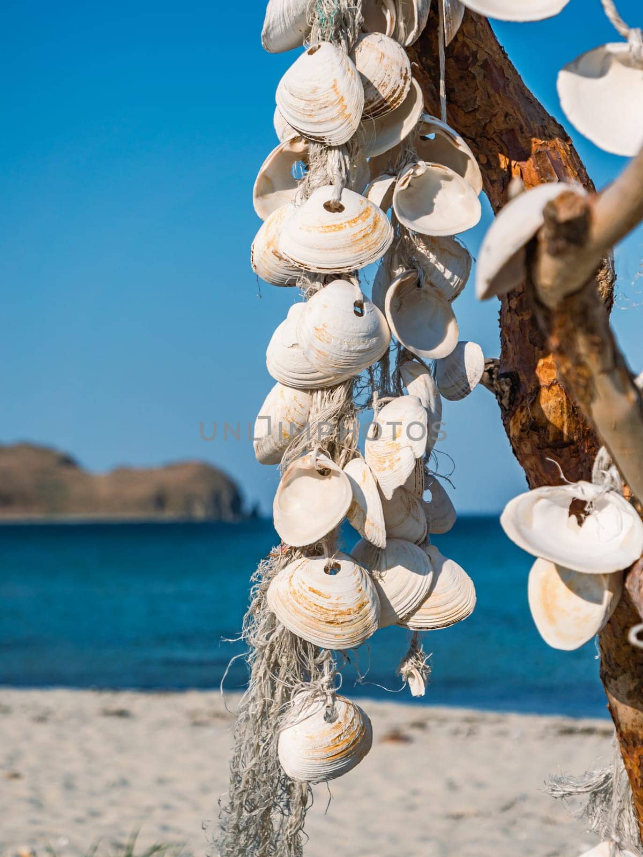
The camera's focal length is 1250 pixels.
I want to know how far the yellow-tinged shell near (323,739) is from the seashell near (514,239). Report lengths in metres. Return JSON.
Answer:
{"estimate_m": 0.532}
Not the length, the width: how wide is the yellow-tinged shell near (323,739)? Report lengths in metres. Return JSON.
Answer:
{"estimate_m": 0.077}
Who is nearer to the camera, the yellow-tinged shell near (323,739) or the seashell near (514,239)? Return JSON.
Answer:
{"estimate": "seashell"}
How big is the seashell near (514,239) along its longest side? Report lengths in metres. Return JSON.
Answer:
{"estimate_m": 0.075}
